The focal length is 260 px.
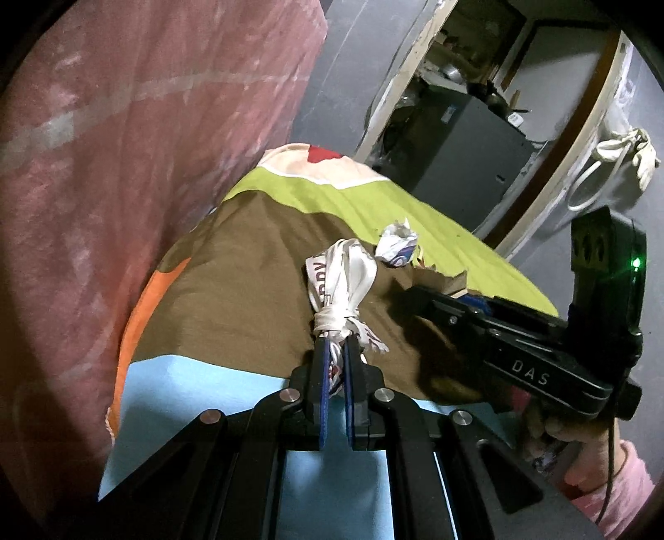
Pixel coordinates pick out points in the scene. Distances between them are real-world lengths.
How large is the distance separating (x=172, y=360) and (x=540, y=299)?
1.424 ft

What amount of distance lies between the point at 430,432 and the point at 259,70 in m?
0.29

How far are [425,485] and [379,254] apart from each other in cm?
17.9

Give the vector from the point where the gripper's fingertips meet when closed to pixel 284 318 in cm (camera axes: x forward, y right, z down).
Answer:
(-0.2, -2.5, -1.5)

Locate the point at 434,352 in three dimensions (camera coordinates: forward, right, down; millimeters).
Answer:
(157, 68, 48)

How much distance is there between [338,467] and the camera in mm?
90

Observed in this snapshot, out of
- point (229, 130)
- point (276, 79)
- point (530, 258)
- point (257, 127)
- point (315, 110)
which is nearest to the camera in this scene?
point (229, 130)

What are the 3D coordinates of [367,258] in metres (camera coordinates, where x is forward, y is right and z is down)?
(0.143, 0.019, -0.012)

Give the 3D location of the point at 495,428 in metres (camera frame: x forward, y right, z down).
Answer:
(0.125, 0.110, 0.101)

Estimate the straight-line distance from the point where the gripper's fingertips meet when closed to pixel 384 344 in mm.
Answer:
32

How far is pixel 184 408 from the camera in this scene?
0.253ft

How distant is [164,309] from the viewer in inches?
4.10

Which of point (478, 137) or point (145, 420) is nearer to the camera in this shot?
point (145, 420)

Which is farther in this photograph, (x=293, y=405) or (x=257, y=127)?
(x=257, y=127)

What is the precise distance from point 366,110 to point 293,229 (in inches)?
22.31

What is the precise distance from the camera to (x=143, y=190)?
0.10 m

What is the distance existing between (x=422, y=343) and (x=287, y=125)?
1.595 feet

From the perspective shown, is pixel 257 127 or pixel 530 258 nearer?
pixel 257 127

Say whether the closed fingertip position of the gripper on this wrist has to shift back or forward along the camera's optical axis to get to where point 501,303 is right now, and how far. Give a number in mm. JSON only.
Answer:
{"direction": "forward", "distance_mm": 31}

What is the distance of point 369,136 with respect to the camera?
2.016ft

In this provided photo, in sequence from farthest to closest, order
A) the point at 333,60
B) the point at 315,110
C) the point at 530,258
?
the point at 530,258
the point at 315,110
the point at 333,60

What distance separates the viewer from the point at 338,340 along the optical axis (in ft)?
0.41

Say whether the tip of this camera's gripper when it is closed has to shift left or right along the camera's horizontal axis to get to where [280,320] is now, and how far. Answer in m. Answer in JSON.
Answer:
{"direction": "left", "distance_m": 0.027}

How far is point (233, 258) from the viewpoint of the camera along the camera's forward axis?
139 millimetres

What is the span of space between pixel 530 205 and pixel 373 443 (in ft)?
3.53

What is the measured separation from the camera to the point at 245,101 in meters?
0.19

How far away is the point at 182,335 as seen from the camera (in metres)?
0.10
